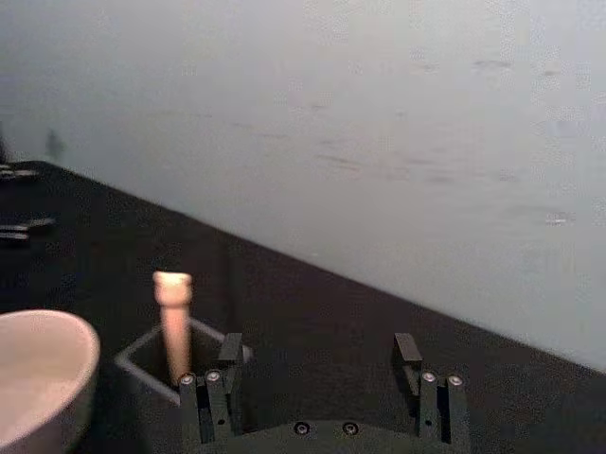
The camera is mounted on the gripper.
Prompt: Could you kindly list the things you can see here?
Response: I can see a pale bowl, a tan upright stick-like object, a dark square container, some blurry metallic items, a dark surface, a light wall and the gripper's jaws.

Prompt: Tell me the distance between the spot seen at 172,313 and the spot seen at 38,370.
Response: 19.4 cm

Prompt: I want to know how far the spot at pixel 186,407 is from the spot at pixel 323,141.
Response: 38.3 cm

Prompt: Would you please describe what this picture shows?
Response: A gripper's two jaws reach over a dark surface where a pale bowl and a tan stick-like object in a dark square container stand in front of a light grey wall.

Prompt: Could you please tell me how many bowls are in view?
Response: There is one bowl in view.

Prompt: Could you estimate how far the spot seen at 172,313 is from the camera?
Response: 23.5 cm

